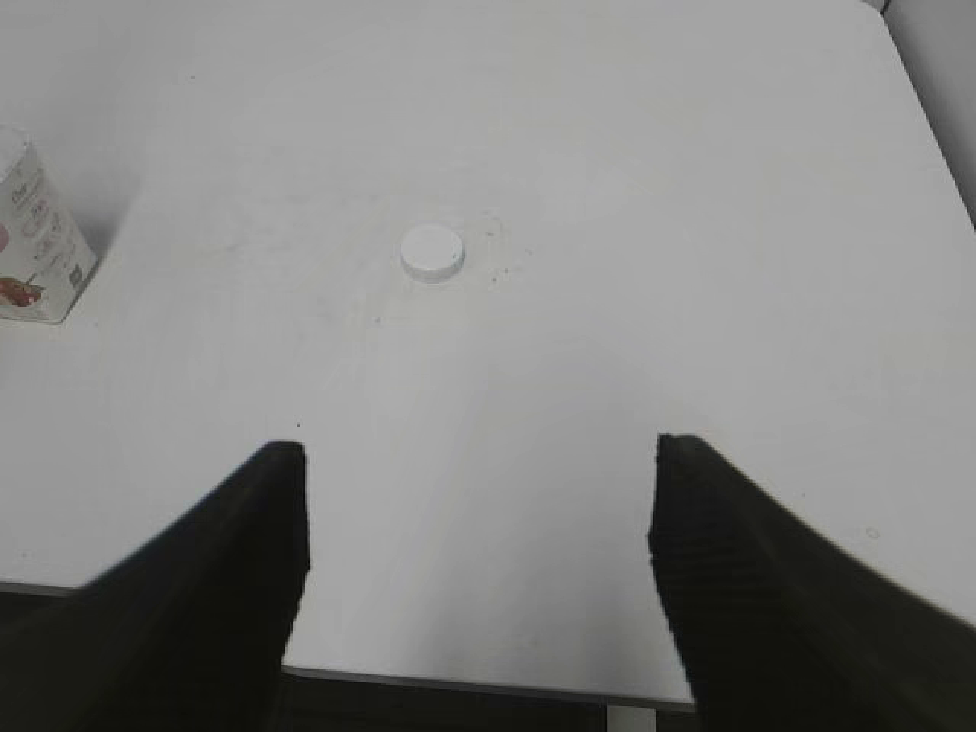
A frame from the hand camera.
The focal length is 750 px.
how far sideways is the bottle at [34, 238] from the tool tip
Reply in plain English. Laterally, the bottle at [34, 238] lies away from the gripper tips by 22.6 centimetres to the left.
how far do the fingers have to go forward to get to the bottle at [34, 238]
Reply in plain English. Along the tool axis, the bottle at [34, 238] sits beyond the tool tip by 28.2 centimetres.
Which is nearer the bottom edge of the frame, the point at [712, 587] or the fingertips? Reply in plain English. The point at [712, 587] is closer to the bottom edge than the fingertips.
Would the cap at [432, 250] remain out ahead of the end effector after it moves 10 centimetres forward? Yep.
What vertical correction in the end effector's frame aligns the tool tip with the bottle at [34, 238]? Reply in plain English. The TCP, moving up or down in the gripper's own frame to center on the bottle at [34, 238], needs to go 4.1 centimetres down.
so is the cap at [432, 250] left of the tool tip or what Yep.
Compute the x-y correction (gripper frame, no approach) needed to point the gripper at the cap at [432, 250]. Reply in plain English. Aligning the claw with the cap at [432, 250] in the gripper's own frame takes 2.6 centimetres to the left and 6.8 centimetres down.
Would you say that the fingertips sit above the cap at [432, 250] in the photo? Nope.
